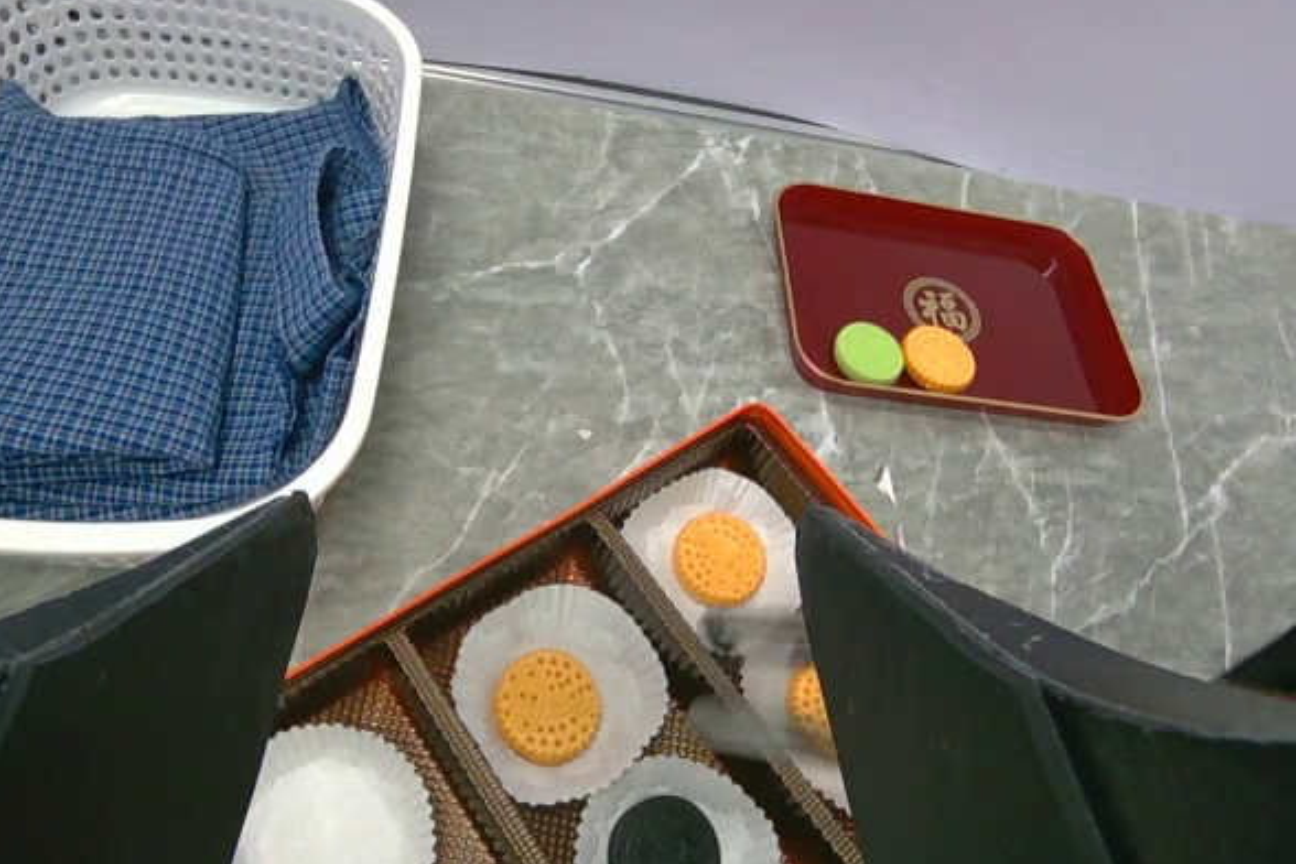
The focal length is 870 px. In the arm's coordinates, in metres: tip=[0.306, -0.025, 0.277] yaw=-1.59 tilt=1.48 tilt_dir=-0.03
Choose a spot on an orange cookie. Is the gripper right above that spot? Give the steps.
Orange cookie: pixel (937, 360)
Spot straight below the gripper: (447, 801)
Gap right in the picture ≈ 0.273 m
Gap up in the picture ≈ 0.266 m
Picture right, in the arm's axes = (cos(yaw), sin(yaw)) = (cos(-1.59), sin(-1.59)) = (-0.019, -1.000)
Picture up, in the arm's axes = (-sin(yaw), cos(yaw)) = (1.000, -0.019)
Move = gap right × picture right + gap up × picture up = 0.273 × (-0.019, -1.000) + 0.266 × (1.000, -0.019) = (0.261, -0.278) m
Goal = tip + move = (0.306, -0.025) + (0.261, -0.278) = (0.567, -0.303) m
Distance to move = √(0.261² + (-0.278)²) = 0.381 m
Lined up (within 0.02 m)? 0.381 ≥ 0.02, so no
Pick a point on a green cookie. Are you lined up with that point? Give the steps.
Green cookie: pixel (871, 351)
Spot straight below the gripper: (447, 801)
Gap right in the picture ≈ 0.230 m
Gap up in the picture ≈ 0.267 m
Picture right, in the arm's axes = (cos(yaw), sin(yaw)) = (cos(-1.59), sin(-1.59)) = (-0.019, -1.000)
Picture up, in the arm's axes = (-sin(yaw), cos(yaw)) = (1.000, -0.019)
Move = gap right × picture right + gap up × picture up = 0.230 × (-0.019, -1.000) + 0.267 × (1.000, -0.019) = (0.263, -0.235) m
Goal = tip + move = (0.306, -0.025) + (0.263, -0.235) = (0.569, -0.260) m
Distance to move = √(0.263² + (-0.235)²) = 0.353 m
Lined up (within 0.02 m)? 0.353 ≥ 0.02, so no
